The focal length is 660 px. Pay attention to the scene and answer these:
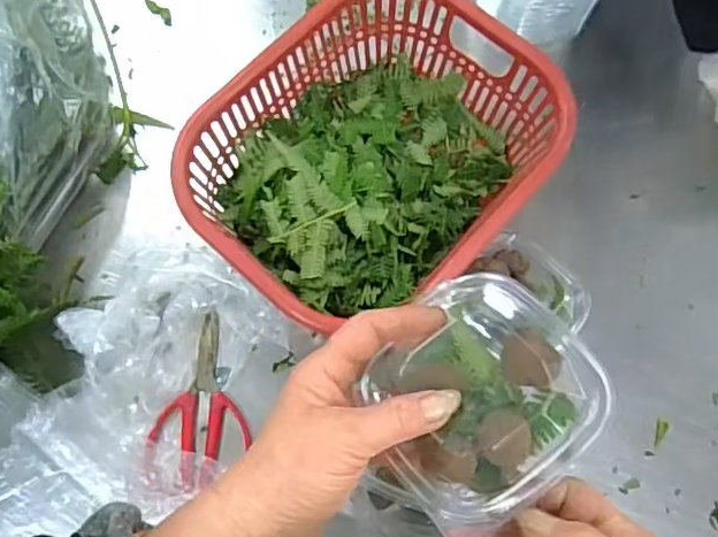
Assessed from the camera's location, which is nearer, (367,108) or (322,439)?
(322,439)

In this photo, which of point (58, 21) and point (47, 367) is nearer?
point (47, 367)

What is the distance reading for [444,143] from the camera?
2.422ft

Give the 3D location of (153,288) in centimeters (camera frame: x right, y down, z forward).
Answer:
(-20.8, 2.0, 66.7)

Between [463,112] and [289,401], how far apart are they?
1.640 feet

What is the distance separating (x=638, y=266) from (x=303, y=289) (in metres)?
0.360

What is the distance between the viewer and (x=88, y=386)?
59.5cm

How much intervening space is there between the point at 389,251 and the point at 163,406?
267mm

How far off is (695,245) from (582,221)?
11.9 centimetres

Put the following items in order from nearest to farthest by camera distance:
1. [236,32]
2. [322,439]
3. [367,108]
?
[322,439]
[367,108]
[236,32]

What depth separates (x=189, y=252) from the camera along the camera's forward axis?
0.678 meters

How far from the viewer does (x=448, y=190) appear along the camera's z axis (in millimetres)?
697

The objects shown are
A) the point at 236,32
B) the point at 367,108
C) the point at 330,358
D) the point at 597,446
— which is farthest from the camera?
the point at 236,32

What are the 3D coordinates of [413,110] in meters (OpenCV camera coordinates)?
(0.062, -0.178, 0.746)

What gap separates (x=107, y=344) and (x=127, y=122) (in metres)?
0.277

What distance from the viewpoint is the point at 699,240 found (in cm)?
70.3

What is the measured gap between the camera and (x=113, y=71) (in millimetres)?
787

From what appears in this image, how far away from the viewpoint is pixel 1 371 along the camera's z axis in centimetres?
59.9

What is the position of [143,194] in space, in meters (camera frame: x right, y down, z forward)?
(-0.243, -0.083, 0.743)

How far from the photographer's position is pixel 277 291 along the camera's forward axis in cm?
58.9

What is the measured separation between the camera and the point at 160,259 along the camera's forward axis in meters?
0.669

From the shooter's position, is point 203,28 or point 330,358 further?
point 203,28

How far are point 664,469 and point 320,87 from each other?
0.527 meters
